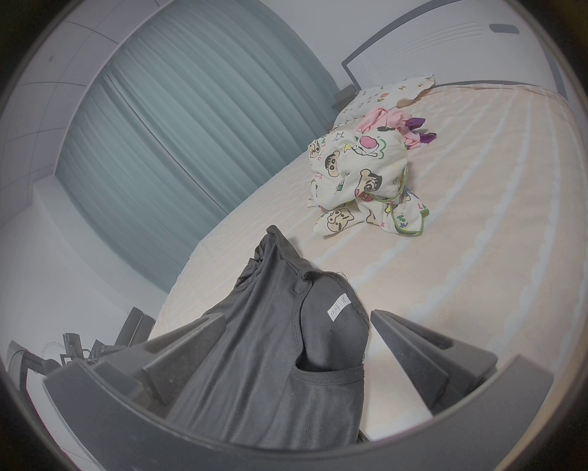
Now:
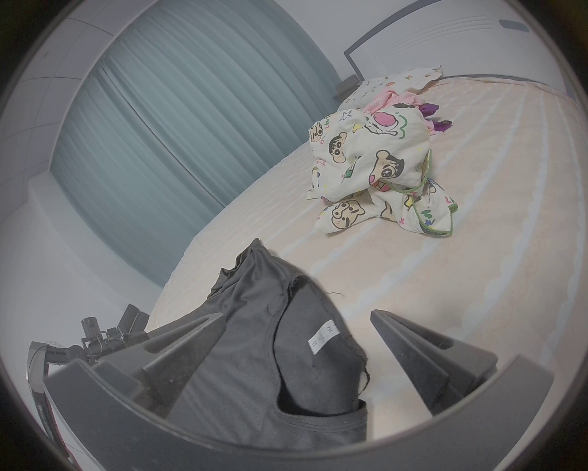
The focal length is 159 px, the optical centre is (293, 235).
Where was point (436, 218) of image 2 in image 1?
[409, 221]
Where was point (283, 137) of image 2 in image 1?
[284, 145]
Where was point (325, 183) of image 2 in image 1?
[322, 194]
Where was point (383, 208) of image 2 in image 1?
[368, 215]
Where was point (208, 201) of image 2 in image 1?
[212, 207]
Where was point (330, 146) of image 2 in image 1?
[326, 162]
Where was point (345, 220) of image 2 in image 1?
[338, 224]
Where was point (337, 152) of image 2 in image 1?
[332, 167]
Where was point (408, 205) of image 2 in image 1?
[387, 212]
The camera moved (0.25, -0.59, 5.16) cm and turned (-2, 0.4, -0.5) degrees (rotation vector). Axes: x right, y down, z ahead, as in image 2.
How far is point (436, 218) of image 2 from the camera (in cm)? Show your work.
Match in image 1: (409, 221)
Lens distortion: too large to triangulate
Depth by eye ≈ 13.0 cm
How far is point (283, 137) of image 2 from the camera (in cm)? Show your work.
Match in image 1: (284, 145)
Lens distortion: too large to triangulate
Depth by eye ≈ 132.6 cm
